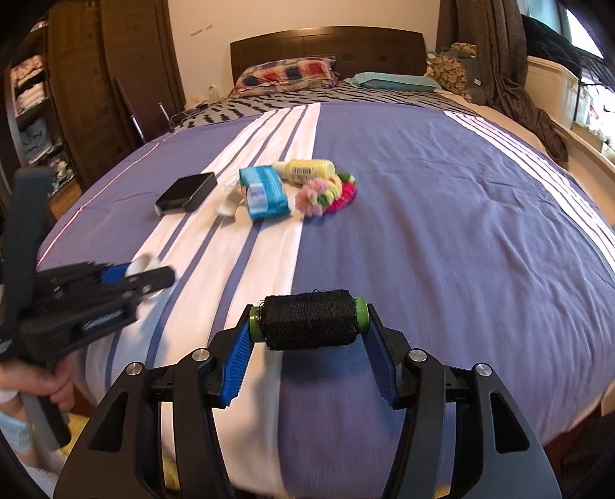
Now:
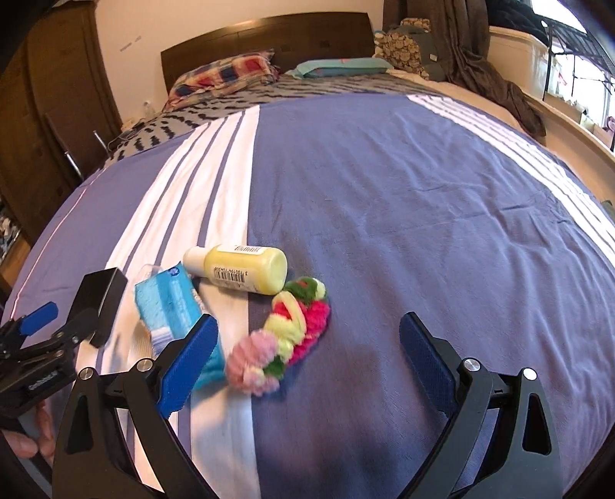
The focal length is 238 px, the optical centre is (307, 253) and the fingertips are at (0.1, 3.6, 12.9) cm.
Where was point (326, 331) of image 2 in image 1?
[353, 200]
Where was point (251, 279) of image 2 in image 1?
[314, 172]
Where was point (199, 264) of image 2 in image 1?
[282, 168]
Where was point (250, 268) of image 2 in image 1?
[315, 167]
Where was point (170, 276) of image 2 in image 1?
[264, 167]
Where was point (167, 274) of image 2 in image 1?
[262, 167]
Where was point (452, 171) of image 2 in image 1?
[457, 158]
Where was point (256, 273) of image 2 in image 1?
[318, 169]
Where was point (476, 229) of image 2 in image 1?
[460, 183]
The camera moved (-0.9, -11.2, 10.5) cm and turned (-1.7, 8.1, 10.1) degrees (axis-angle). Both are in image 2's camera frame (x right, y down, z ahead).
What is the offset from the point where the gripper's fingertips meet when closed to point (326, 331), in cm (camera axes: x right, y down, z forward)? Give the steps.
Same point in image 1: (353, 200)
Lens distortion: small
Without the rotation = (353, 200) rotated by (1.7, -8.1, -10.1) degrees = (309, 189)
Parallax in y = 189 - 331 = -142 px
Pixels from centre = 189 - 253 = -64 px
Depth = (focal length × move down - pixels from centre × move ahead) / parallax = (238 × (-11.2) - (-64) × 10.5) / (-142) = (-2665.6 - (-672)) / (-142) = -1993.6 / (-142) = 14.0 cm
Right of the camera ≈ 1.2 cm
Down from the camera ≈ 4.8 cm
Offset = (right, down, depth) - fingertips = (1.2, 4.8, 14.0) - (0.1, 3.6, 12.9) = (1.1, 1.2, 1.1) cm
Would closing now pinch that exact spot? maybe
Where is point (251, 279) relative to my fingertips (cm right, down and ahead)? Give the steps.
Same point in image 1: (314, 172)
Lens distortion: small
Without the rotation = (314, 172) rotated by (1.7, -8.1, -10.1) degrees = (265, 166)
Parallax in y = 166 - 279 = -113 px
Pixels from centre = 166 - 253 = -87 px
Depth = (focal length × move down - pixels from centre × move ahead) / parallax = (238 × (-11.2) - (-87) × 10.5) / (-113) = (-2665.6 - (-913.5)) / (-113) = -1752.1 / (-113) = 15.5 cm
Right of the camera ≈ -3.8 cm
Down from the camera ≈ 1.8 cm
Offset = (right, down, depth) - fingertips = (-3.8, 1.8, 15.5) - (0.1, 3.6, 12.9) = (-3.9, -1.8, 2.6) cm
Would closing now pinch that exact spot? no
